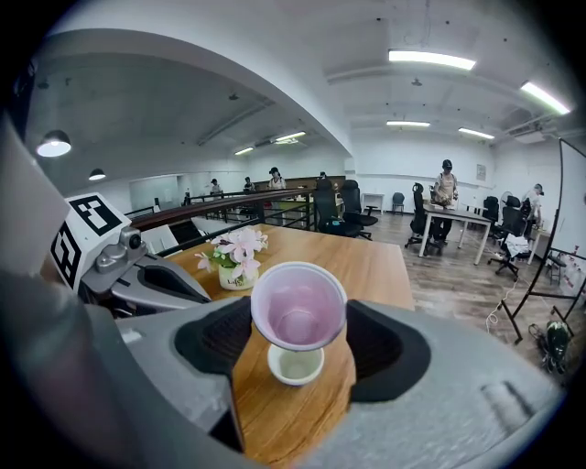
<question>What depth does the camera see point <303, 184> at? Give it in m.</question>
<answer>It's roughly 5.537 m from the lens.</answer>
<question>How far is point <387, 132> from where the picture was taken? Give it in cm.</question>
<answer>Around 376.5 cm.</answer>
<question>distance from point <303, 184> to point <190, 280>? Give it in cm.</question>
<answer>It comes to 575.5 cm.</answer>
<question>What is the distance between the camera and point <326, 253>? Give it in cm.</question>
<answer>Close to 61.8 cm.</answer>
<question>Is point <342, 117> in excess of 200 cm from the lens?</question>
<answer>Yes</answer>
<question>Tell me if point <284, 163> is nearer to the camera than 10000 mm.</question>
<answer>Yes</answer>
